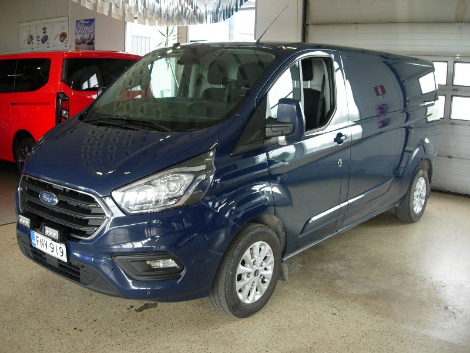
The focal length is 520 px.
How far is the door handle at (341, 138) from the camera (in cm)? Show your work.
Endpoints: (345, 134), (338, 144)
Actual size ≈ 10.1 cm
Size in the image = √((345 − 338)² + (144 − 134)²) = 12 px
Depth = focal length × actual size / size in the image = 520 × 10.1 / 12 = 437.7 cm
